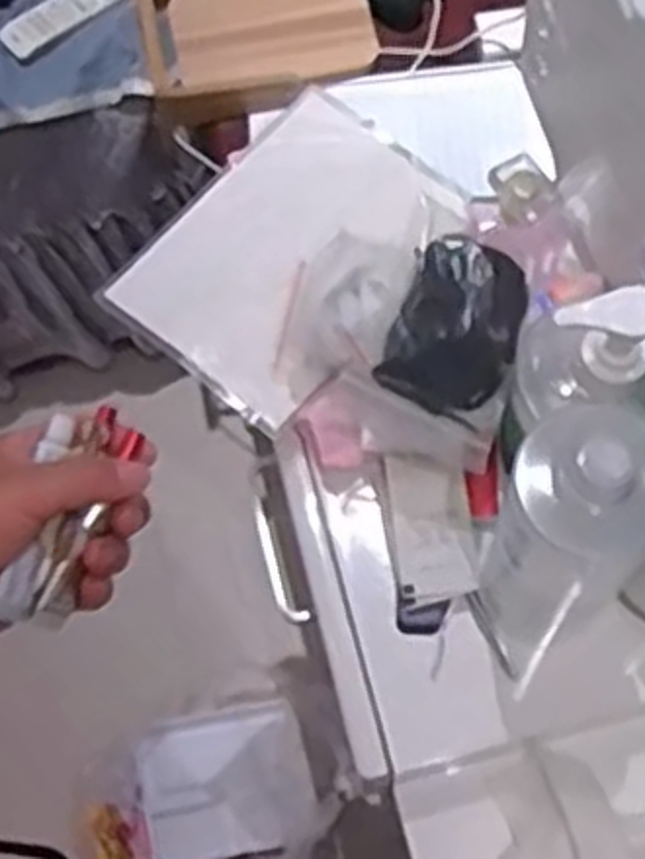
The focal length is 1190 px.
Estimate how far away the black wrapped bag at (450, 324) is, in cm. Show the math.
Endpoints: (495, 248), (425, 409)
Physical size ≈ 8.5 cm
Size in pixels = sqrt((495 - 425)^2 + (409 - 248)^2) = 176 px
Depth = focal length * physical size / size in pixels = 1190 * 8.5 / 176 = 57.5 cm
